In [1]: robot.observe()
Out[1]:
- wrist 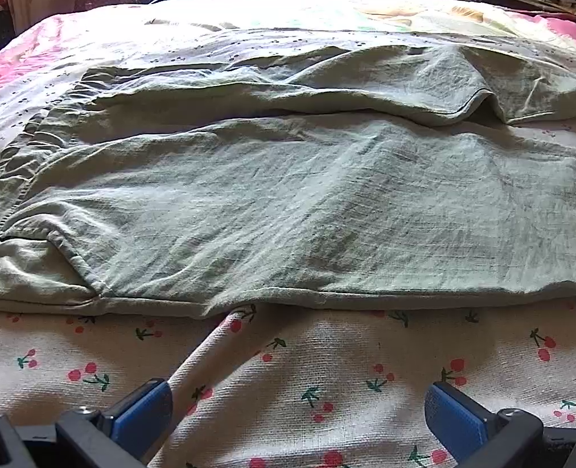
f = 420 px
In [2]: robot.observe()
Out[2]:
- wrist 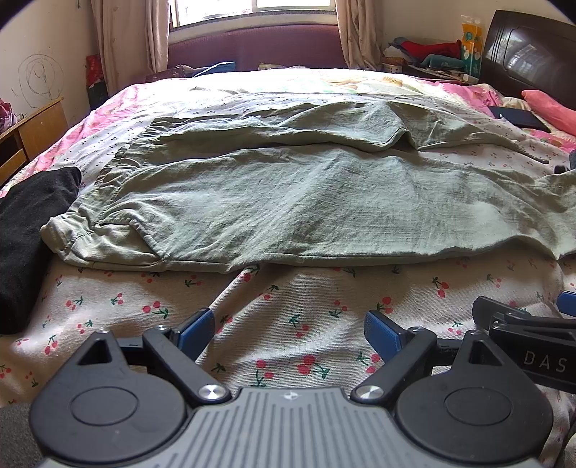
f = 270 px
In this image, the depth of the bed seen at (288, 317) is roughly 16.4cm.
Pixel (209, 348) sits 14.8cm from the camera.
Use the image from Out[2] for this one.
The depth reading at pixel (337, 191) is 23.8cm.
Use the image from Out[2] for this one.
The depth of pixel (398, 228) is 20.6cm.
